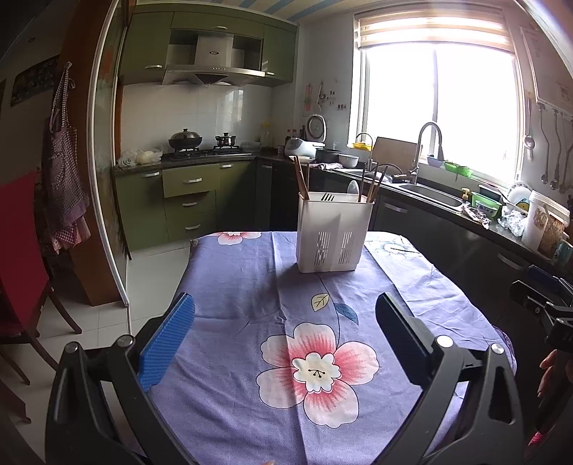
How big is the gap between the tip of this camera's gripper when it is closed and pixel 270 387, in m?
0.181

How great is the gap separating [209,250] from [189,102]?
2.079 metres

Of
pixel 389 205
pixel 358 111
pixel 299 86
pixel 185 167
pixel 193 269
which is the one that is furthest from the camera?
pixel 299 86

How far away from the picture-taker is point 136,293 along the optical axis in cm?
127.9

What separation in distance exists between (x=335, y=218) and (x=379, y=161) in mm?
1325

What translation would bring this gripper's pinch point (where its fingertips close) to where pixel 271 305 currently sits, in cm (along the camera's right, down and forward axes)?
(-2.2, 8.7, 23.2)

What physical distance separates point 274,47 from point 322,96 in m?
0.786

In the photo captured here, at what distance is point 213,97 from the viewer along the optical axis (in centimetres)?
194.7

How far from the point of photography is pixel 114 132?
4.501 ft

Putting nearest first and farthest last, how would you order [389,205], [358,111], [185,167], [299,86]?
1. [389,205]
2. [185,167]
3. [358,111]
4. [299,86]

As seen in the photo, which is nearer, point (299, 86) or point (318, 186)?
point (318, 186)

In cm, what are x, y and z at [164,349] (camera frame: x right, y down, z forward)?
(-5.3, 5.0, 7.6)

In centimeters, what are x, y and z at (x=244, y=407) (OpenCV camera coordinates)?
(-4.6, 20.1, 19.5)

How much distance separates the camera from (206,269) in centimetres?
44.4

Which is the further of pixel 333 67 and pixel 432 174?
pixel 333 67

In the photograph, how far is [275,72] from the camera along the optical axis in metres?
1.825

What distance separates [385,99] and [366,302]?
1.795 metres

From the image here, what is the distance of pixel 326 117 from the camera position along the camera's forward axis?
1.855m

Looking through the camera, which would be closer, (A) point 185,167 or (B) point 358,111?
(A) point 185,167

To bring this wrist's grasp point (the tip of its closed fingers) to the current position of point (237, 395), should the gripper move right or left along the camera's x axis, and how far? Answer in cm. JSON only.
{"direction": "left", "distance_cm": 5.6}

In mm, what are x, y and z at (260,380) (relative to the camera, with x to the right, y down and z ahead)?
(-30, 184, 232)

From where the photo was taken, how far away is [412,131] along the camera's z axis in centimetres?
135.6

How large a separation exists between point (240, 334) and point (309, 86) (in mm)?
2353

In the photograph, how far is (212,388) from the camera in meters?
0.212

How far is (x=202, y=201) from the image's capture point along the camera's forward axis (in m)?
1.811

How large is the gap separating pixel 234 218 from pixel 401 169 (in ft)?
4.994

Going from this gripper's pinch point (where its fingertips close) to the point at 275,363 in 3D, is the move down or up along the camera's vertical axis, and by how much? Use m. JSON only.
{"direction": "down", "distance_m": 0.139}
